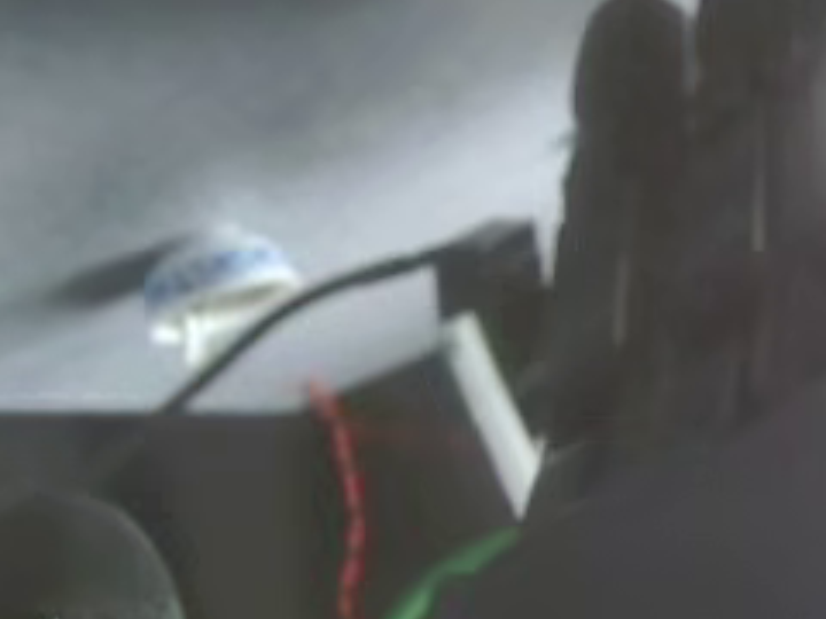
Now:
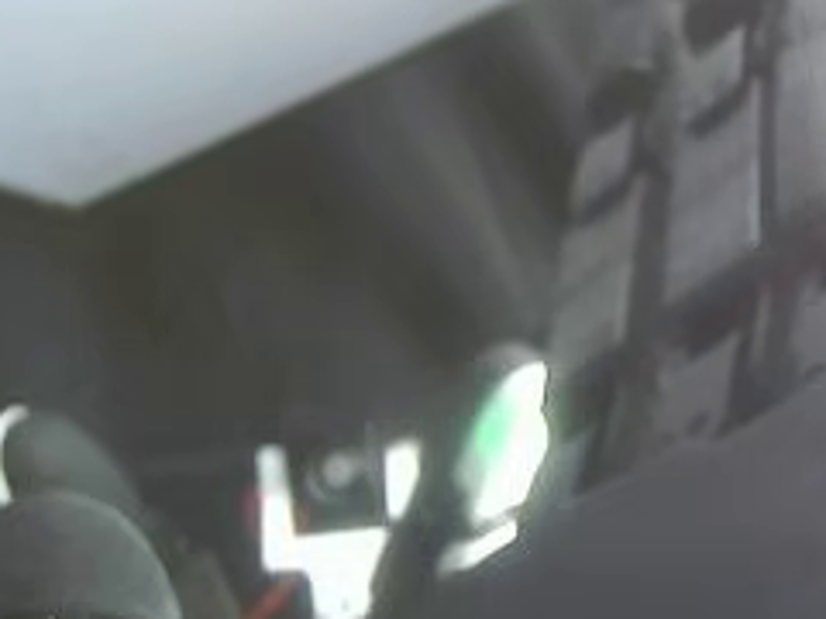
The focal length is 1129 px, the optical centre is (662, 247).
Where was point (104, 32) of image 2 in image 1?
[367, 304]
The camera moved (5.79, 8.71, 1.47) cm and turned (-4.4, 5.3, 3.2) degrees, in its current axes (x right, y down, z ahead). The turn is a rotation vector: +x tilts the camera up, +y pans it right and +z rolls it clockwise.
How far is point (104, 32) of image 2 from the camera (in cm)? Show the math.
Match in image 1: (367, 304)
Lens distortion: small
Without the rotation = (367, 304) rotated by (4.4, -5.3, -3.2) degrees = (254, 237)
Shift in y = 237 - 32 = 205 px
Pixels from centre = 237 - 247 = -10 px
Depth = (focal length × move down - pixels from centre × move ahead) / shift = (1129 × 8.71 - (-10) × 1.47) / 205 = (9833.59 - (-14.7)) / 205 = 9848.29 / 205 = 48.0 cm
